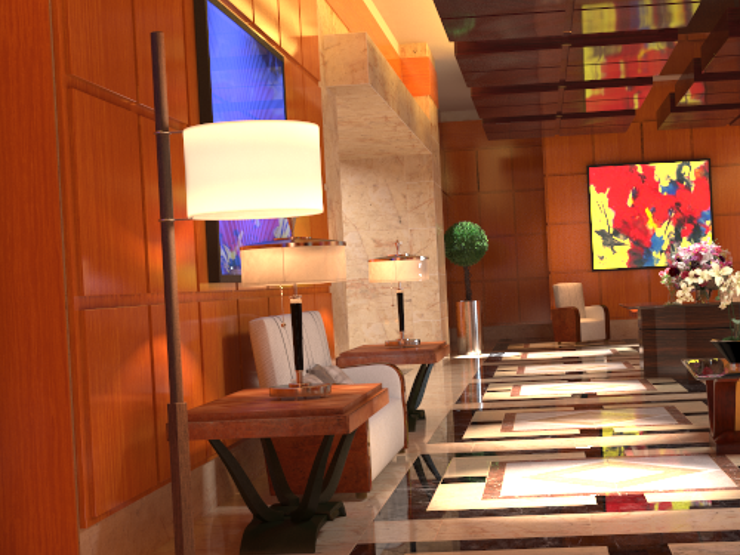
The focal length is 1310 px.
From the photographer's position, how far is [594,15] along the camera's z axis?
11.1 metres

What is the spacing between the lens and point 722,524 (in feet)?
17.7

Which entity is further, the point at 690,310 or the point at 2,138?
the point at 690,310

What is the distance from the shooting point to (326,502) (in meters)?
5.96

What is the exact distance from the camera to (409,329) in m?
16.9

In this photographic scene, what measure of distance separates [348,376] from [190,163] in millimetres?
5189

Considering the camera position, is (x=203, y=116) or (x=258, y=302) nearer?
(x=203, y=116)

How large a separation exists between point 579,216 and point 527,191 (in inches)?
95.7

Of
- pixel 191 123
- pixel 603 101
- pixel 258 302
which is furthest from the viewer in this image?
pixel 603 101

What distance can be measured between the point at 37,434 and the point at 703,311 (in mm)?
9071

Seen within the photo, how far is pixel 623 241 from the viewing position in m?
21.2

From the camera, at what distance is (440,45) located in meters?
17.2

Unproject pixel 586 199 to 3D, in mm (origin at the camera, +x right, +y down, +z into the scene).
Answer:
(3548, -1282, 21310)

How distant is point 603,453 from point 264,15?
11.2ft

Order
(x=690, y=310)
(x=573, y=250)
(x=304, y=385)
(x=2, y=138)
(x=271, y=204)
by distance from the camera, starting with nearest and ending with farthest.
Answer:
(x=271, y=204), (x=2, y=138), (x=304, y=385), (x=690, y=310), (x=573, y=250)

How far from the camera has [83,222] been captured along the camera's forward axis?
483 centimetres

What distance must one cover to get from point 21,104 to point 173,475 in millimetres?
2237

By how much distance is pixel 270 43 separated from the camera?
28.0ft

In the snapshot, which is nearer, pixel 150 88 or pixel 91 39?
pixel 91 39

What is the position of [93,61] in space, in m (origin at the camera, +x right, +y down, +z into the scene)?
(-1.04, -0.82, 5.04)

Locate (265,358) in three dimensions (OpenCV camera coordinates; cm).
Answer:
(-53, 42, 671)

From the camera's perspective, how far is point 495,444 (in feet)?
27.9

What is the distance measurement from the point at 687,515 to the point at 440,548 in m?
1.16
